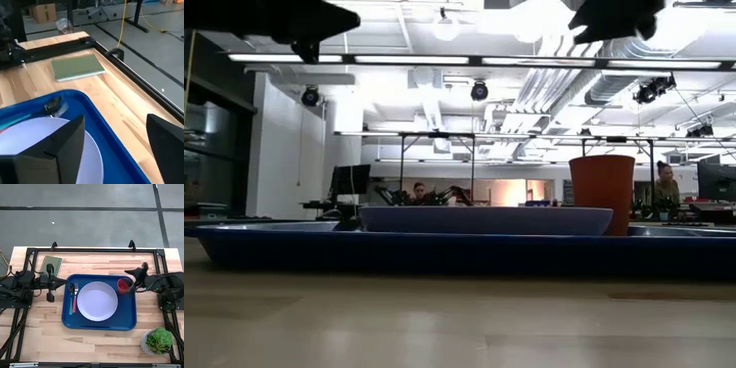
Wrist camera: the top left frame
Operator: If I'm looking through this camera, how far away is the plate near (22, 137) in metres? Format: JSON
Robot: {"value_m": 0.376}
Operator: I'm trying to aim at the plate near (22, 137) — tell me the sideways and up/down shift. Report lengths in metres. Format: JSON Use signs: + is right and down.
Robot: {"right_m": -0.192, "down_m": 0.175}
